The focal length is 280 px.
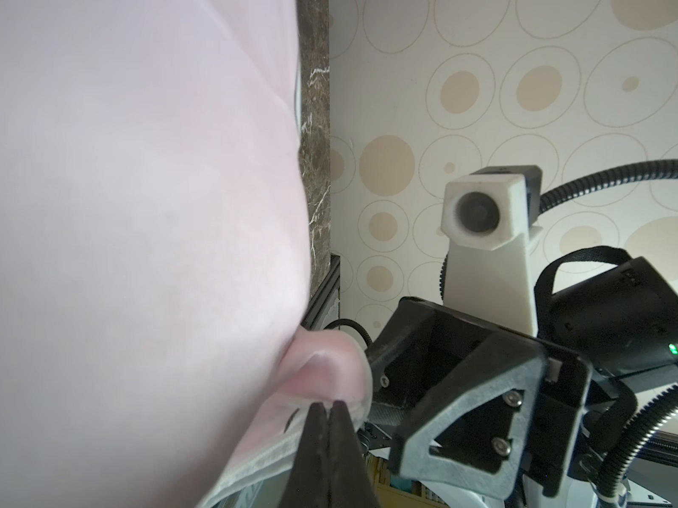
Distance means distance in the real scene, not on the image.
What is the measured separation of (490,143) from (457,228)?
41.9cm

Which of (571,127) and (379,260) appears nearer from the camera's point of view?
(571,127)

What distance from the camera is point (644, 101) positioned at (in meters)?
0.424

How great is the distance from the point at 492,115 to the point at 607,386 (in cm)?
42.2

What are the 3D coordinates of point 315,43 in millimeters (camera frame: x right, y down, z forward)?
(-35, -280, 401)

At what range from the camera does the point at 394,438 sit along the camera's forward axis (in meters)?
0.107

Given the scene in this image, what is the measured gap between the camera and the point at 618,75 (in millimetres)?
422

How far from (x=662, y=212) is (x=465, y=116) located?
1.091 ft

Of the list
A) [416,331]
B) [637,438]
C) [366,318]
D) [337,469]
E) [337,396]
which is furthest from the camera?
[366,318]

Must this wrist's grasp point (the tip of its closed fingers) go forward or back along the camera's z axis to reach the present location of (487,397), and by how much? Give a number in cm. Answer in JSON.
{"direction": "forward", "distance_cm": 2.6}

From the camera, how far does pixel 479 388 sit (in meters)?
0.120

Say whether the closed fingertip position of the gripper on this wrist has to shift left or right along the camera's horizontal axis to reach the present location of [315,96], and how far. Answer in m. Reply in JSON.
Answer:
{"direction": "left", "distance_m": 0.032}

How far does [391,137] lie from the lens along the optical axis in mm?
529

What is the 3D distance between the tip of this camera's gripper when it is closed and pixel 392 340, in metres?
0.066

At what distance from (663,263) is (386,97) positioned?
0.522 metres

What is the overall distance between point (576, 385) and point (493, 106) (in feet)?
1.516

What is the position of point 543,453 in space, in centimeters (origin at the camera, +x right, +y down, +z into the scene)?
(9.9, 9.0, 14.3)

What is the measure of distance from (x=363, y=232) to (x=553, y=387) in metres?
0.471

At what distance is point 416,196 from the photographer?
1.811ft

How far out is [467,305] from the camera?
0.178 metres

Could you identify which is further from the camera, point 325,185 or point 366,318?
point 366,318

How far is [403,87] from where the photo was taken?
1.636 feet

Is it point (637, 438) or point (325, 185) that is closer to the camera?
point (637, 438)

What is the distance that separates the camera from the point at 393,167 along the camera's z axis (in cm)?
54.5

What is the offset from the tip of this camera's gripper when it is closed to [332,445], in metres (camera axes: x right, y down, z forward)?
(0.003, -0.004, -0.022)

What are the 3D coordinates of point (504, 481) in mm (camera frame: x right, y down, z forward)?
(75, 97, 133)

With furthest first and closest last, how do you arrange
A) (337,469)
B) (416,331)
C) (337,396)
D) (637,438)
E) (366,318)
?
(366,318) > (637,438) > (416,331) > (337,396) > (337,469)
